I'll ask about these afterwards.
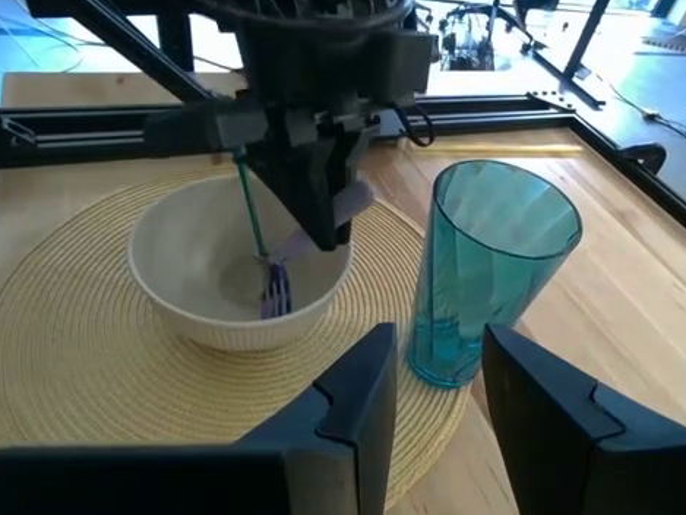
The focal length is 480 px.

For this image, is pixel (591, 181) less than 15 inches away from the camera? nope
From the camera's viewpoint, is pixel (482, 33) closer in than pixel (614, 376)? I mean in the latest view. nope
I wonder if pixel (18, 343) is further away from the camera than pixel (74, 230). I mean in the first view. nope
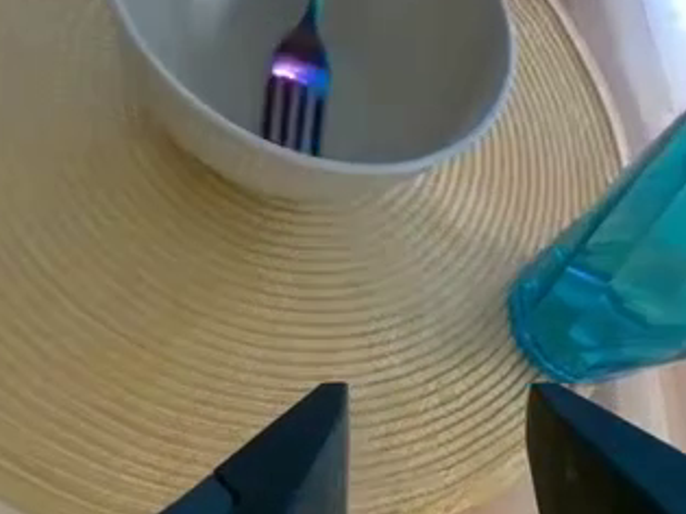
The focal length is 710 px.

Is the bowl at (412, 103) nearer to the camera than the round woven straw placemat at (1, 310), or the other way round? the round woven straw placemat
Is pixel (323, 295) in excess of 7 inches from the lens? yep
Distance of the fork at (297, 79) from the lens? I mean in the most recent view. approximately 11.1 inches
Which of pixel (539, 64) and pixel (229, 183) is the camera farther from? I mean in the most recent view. pixel (539, 64)
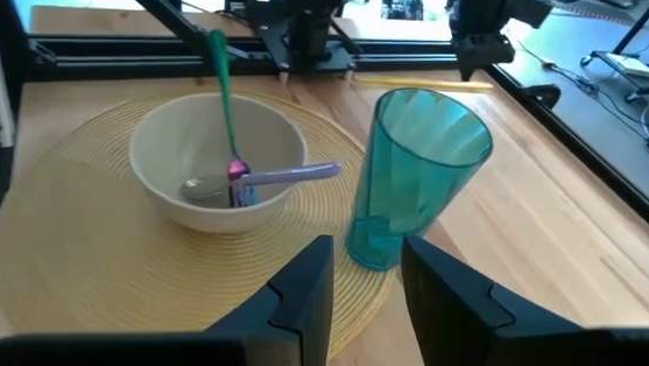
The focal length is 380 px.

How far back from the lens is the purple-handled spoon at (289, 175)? approximately 12.4 inches
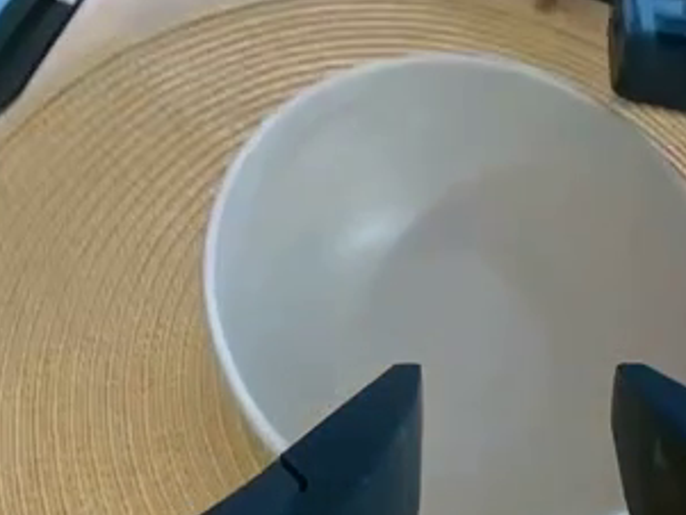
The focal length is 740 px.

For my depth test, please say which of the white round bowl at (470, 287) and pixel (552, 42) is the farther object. pixel (552, 42)
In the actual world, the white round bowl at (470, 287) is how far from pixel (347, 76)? approximately 3.7 inches
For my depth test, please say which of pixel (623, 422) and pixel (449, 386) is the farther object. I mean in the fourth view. pixel (449, 386)
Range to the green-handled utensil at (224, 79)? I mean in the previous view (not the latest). approximately 14.9 inches
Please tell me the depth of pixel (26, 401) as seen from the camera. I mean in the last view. approximately 9.5 inches
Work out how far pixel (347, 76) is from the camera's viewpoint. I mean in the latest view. approximately 8.8 inches
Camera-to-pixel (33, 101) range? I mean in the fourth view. approximately 11.7 inches
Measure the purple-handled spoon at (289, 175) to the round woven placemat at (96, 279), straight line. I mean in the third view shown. approximately 6.9 inches
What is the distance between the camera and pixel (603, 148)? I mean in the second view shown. approximately 14.6 inches
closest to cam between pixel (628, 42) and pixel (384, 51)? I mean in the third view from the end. pixel (384, 51)
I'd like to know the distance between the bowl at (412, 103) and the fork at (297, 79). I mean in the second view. approximately 2.0 inches
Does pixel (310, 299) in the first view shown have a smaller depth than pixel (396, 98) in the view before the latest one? nope
